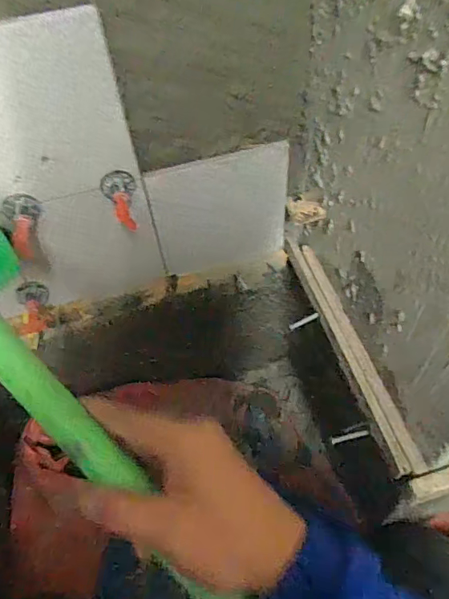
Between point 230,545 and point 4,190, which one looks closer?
point 230,545

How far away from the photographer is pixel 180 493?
0.856 ft

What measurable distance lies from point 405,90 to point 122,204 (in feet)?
0.822

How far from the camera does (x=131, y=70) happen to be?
383 mm

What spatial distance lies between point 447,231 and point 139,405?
2.043 feet

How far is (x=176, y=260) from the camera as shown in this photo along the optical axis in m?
0.549

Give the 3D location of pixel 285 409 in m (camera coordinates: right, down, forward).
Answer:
(0.110, 0.200, 0.840)

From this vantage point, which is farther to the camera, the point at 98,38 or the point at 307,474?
the point at 307,474

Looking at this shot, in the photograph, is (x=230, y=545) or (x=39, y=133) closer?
(x=230, y=545)

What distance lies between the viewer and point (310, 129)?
0.477 m

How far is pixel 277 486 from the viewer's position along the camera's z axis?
78.3cm

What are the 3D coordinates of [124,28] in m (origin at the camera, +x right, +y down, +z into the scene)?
(-0.077, -0.210, 0.359)

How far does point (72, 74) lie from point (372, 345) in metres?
0.363

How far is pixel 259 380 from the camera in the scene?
2.816ft

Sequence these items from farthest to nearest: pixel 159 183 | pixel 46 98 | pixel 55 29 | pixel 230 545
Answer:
pixel 159 183 → pixel 46 98 → pixel 55 29 → pixel 230 545

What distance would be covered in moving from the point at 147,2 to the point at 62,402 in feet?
0.989

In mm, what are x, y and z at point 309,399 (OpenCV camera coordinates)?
(152, 179, 832)

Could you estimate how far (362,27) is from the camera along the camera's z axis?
33.4 centimetres

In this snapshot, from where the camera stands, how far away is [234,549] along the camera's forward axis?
251 mm

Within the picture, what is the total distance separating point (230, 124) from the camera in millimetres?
454

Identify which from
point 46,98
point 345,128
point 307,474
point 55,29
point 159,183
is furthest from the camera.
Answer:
point 307,474

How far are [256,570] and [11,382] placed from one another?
7.22 inches

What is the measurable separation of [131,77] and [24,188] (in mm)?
138
